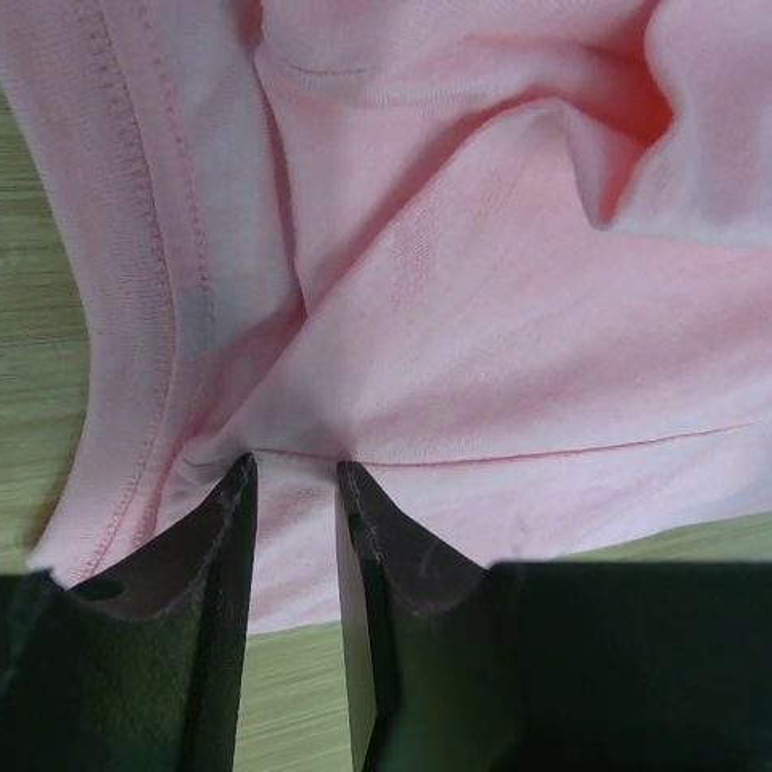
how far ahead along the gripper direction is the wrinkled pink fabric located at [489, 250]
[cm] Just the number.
1.6
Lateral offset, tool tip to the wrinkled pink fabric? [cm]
right 3.7
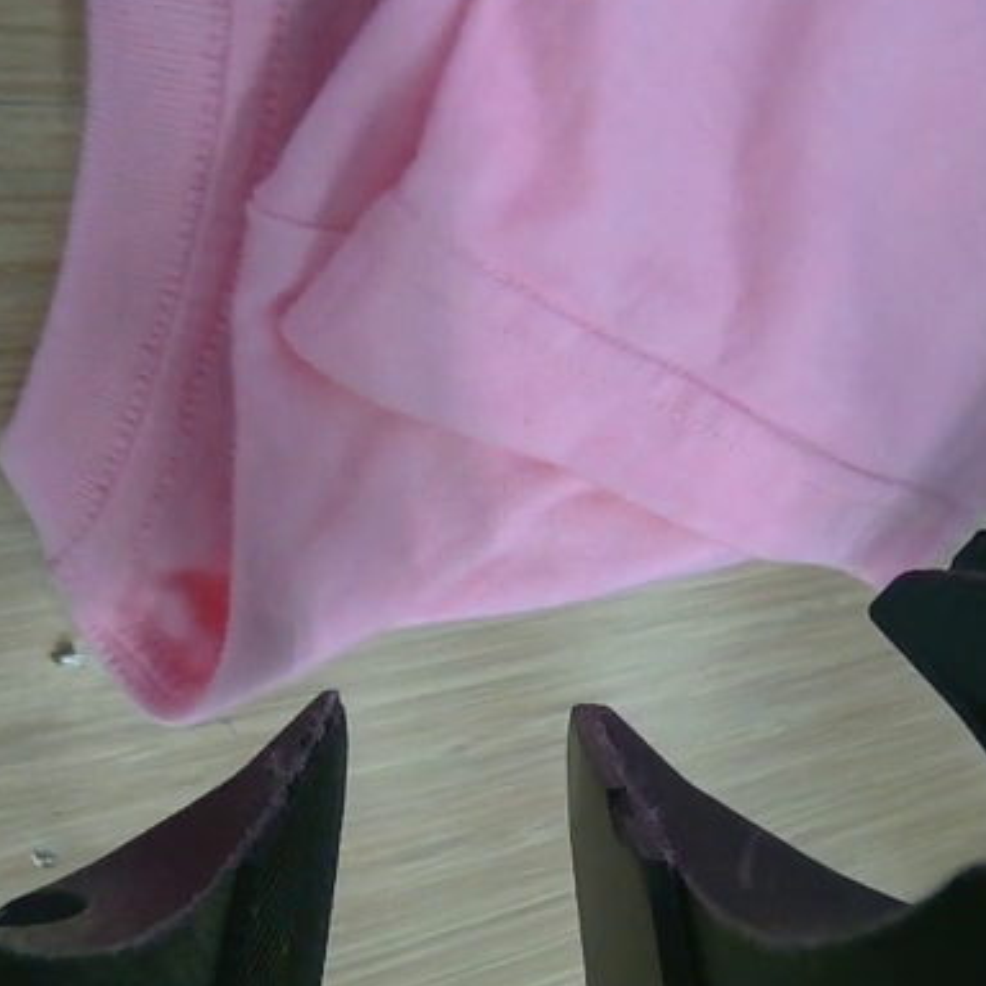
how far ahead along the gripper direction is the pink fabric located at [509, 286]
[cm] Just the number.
3.6
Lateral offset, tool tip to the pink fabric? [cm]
right 0.7
